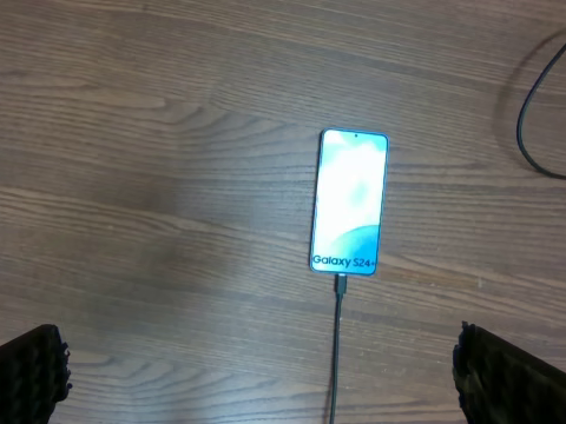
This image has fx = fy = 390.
Along the camera's viewing axis, the phone seen at x=351, y=170 is 0.421 metres out.
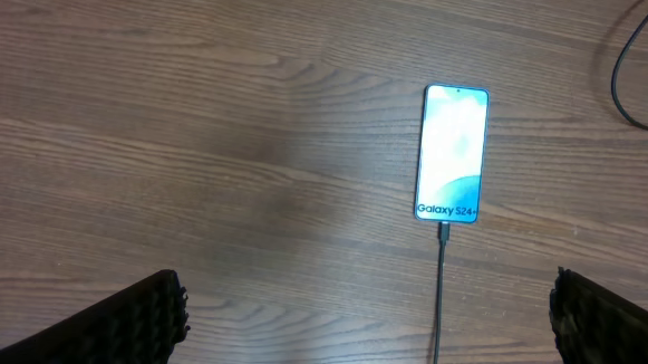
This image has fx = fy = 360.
Along the camera's viewing axis, the phone seen at x=454, y=122 is 0.421 metres out.
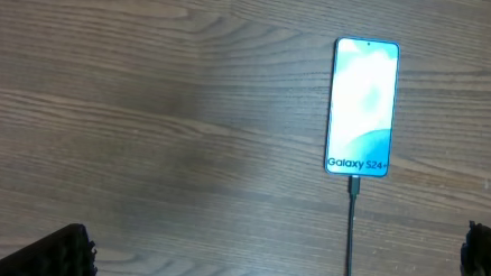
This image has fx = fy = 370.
Along the camera's viewing axis, the phone seen at x=364, y=75 is 0.421 metres out.
